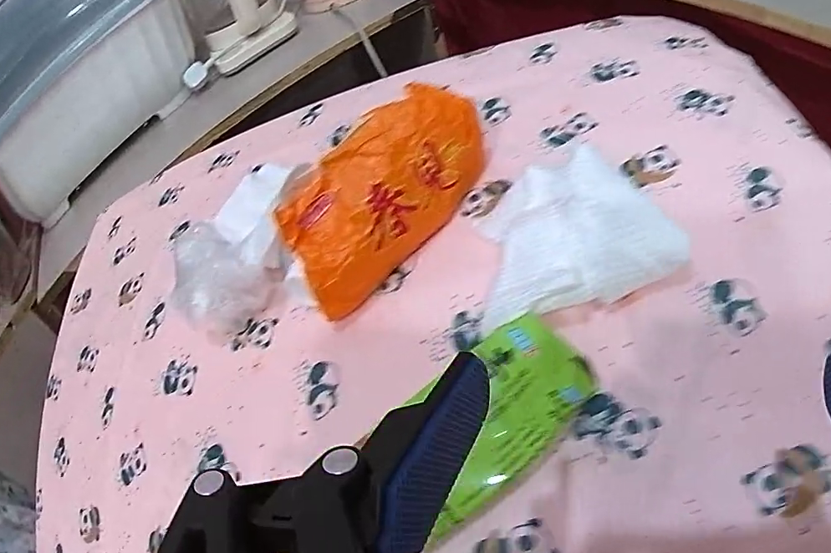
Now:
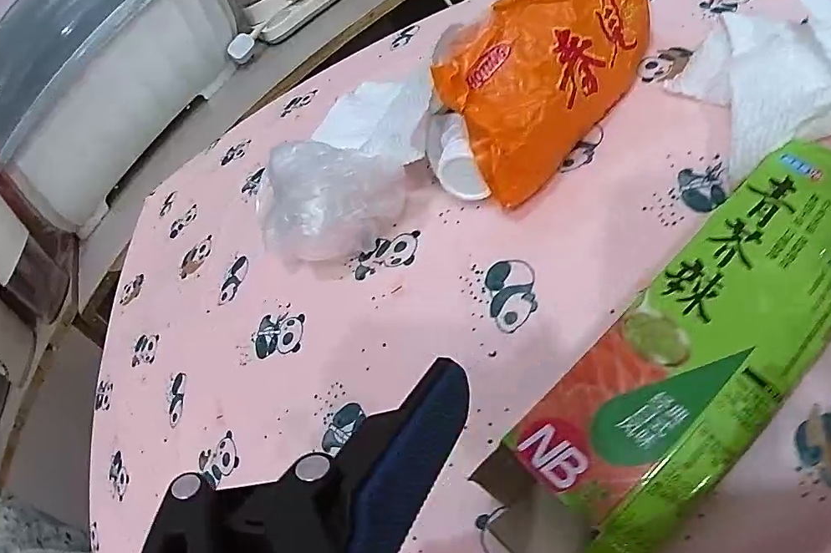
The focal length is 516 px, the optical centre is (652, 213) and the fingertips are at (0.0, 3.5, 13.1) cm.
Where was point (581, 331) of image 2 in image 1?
[358, 431]
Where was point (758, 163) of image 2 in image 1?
[496, 328]
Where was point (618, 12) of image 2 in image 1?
[437, 158]
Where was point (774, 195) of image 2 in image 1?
[496, 362]
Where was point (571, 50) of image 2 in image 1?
[382, 201]
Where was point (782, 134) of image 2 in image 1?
[521, 306]
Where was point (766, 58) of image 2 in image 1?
[542, 222]
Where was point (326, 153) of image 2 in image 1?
[214, 251]
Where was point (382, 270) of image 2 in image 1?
[249, 347]
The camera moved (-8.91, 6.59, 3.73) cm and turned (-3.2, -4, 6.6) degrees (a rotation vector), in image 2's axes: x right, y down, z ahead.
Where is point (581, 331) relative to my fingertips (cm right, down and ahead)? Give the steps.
In image 1: (358, 431)
Lens distortion: too large to triangulate
Depth by eye ~ 17.8 cm
Right of the camera = (x - centre x) * depth / focal length = (581 - 652) * 17.8 / 516 = -2.4 cm
Down from the camera = (y - centre y) * depth / focal length = (331 - 213) * 17.8 / 516 = 4.1 cm
Offset = (right, down, depth) - fingertips = (-2.4, 4.1, 17.8) - (0.0, 3.5, 13.1) = (-2.4, 0.6, 4.7) cm
Between the fingers? no
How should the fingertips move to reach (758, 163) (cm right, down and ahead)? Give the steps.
In image 1: (496, 328)
Lens distortion: small
With the camera's turn undone = (496, 328) rotated by (3.2, 4, -6.6) degrees = (548, 311)
Disparity in x = 548 - 758 = -210 px
Pixels from centre = 548 - 652 = -104 px
Depth = (focal length * move right - pixels from centre * move ahead) / disparity = (516 * (-8.91) - (-104) * 3.73) / (-210) = (-4597.56 - (-387.92)) / (-210) = -4209.64 / (-210) = 20.0 cm
Right of the camera = (x - centre x) * depth / focal length = (758 - 652) * 20.0 / 516 = 4.1 cm
Down from the camera = (y - centre y) * depth / focal length = (163 - 213) * 20.0 / 516 = -1.9 cm
Offset = (right, down, depth) - fingertips = (4.1, -1.9, 20.0) - (0.0, 3.5, 13.1) = (4.1, -5.4, 6.9) cm
Between the fingers? no
